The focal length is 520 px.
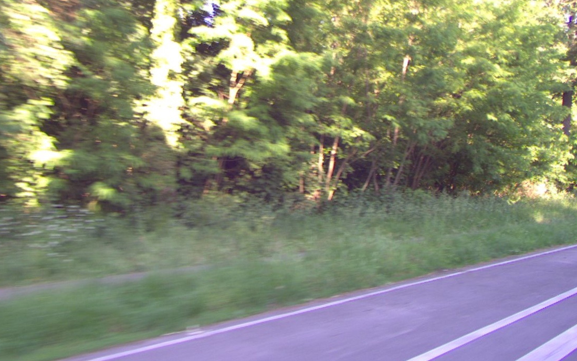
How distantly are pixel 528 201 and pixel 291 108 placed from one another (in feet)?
66.8

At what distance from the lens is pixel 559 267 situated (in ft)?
35.8

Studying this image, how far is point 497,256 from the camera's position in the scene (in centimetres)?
1247

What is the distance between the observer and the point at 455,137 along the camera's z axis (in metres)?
23.2

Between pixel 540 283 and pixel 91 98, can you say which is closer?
pixel 540 283

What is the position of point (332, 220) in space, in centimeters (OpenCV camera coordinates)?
(117, 108, 1518)

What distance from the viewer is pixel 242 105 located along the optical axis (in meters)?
16.6

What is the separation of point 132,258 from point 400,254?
5.07m

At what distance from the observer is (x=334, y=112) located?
18.1 m

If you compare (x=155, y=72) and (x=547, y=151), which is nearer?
(x=155, y=72)

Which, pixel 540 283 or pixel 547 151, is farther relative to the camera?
pixel 547 151

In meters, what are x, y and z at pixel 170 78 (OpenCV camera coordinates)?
(-3.54, -2.97, 15.39)

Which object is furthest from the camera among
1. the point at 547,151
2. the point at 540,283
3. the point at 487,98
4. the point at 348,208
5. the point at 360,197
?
the point at 547,151

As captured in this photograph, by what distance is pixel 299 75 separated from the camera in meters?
16.7

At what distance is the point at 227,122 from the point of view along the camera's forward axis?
15.3 m

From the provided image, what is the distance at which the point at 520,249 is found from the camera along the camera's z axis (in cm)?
1363

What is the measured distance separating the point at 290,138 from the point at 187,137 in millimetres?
3536

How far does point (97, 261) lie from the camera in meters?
8.90

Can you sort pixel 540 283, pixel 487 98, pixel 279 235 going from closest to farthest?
pixel 540 283
pixel 279 235
pixel 487 98

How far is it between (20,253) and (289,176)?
9.42 metres

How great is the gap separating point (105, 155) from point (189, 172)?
2.80 metres

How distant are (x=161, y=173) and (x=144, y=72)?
2.92 metres

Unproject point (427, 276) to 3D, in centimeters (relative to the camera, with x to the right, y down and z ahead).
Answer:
(231, 157, 950)
